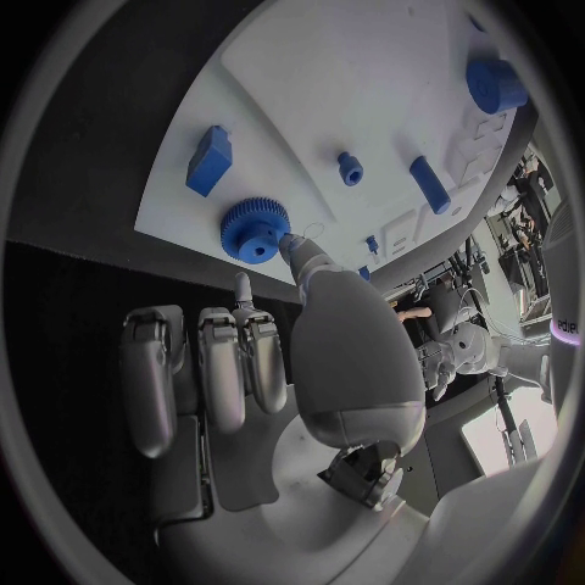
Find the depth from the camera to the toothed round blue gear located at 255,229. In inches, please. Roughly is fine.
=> Around 5 inches
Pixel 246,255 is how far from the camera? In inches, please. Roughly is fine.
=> Around 5 inches
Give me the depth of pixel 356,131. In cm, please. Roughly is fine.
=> Around 7 centimeters
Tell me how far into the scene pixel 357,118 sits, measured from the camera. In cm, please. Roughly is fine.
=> Around 6 centimeters
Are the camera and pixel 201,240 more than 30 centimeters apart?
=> No
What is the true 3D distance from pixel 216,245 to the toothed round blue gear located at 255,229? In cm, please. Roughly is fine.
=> Around 5 centimeters
